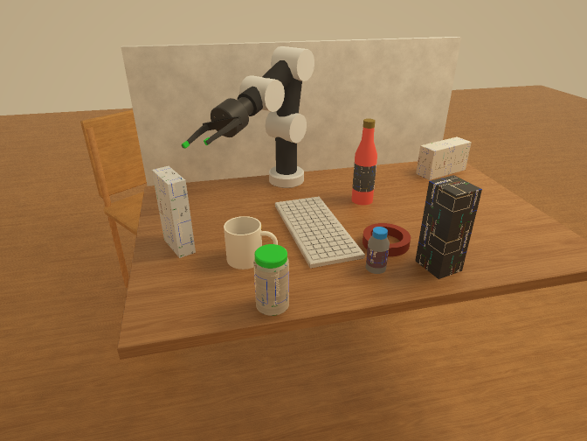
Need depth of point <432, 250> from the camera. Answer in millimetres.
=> 881 mm.
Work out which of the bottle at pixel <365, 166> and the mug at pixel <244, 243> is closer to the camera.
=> The mug.
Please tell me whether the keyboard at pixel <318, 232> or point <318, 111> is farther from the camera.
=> Point <318, 111>.
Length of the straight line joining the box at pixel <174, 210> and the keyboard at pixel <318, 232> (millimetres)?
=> 340 mm.
